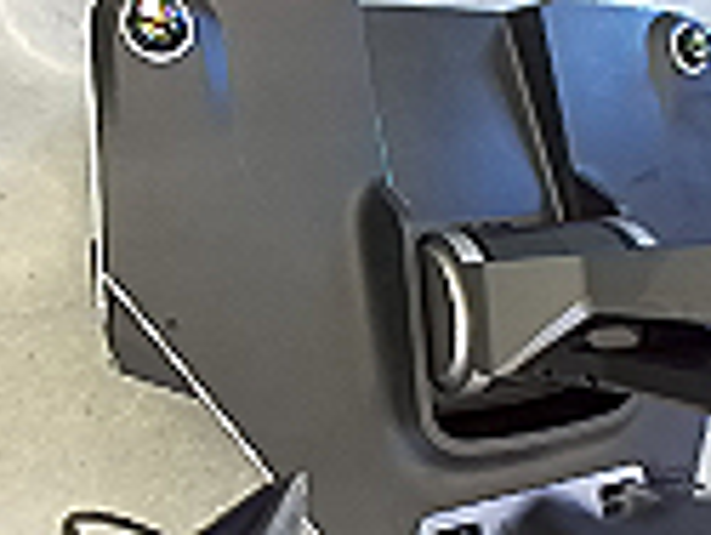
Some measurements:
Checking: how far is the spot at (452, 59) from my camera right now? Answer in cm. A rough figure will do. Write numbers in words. Fifty-three centimetres
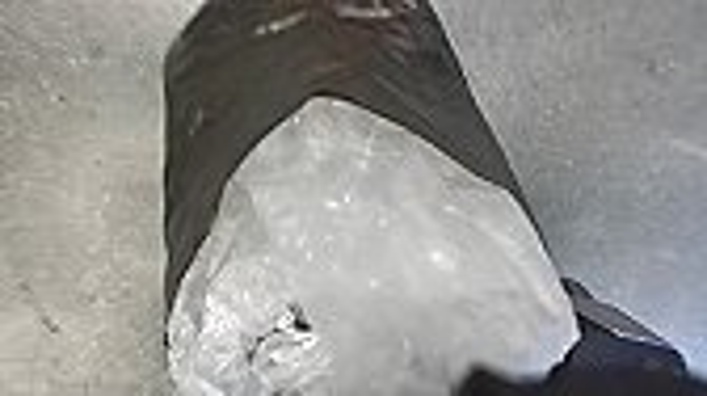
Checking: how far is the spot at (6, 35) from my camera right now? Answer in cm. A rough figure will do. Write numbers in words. Fifty centimetres
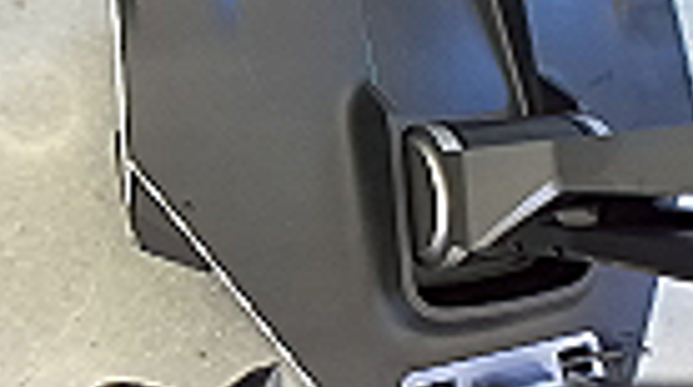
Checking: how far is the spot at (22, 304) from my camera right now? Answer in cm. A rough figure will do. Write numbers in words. Sixty-five centimetres
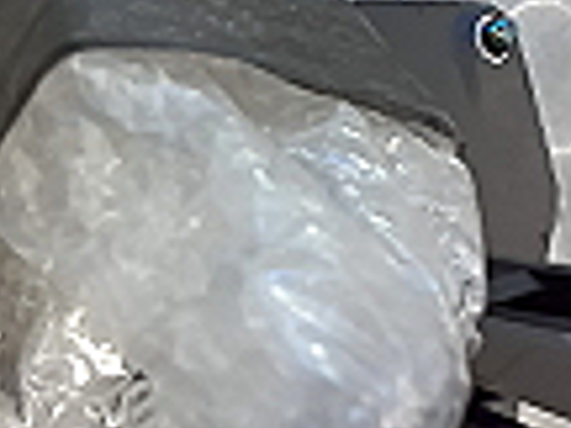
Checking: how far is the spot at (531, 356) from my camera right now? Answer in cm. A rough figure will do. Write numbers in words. Twenty-three centimetres
